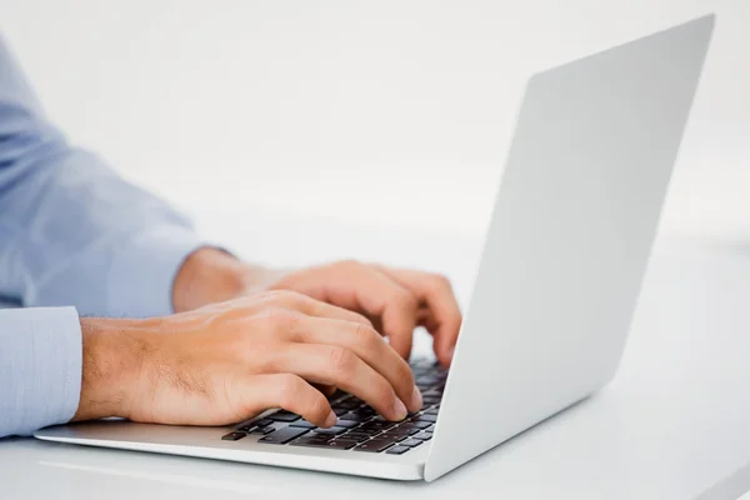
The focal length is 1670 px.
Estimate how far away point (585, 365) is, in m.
1.003
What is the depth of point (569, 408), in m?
1.014
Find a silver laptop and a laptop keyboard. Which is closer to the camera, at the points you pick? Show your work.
Silver laptop: pixel (516, 280), depth ≈ 86.3 cm
Laptop keyboard: pixel (356, 420), depth ≈ 96.0 cm
Comparison: 86.3 < 96.0
Answer: silver laptop
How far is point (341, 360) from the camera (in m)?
0.937
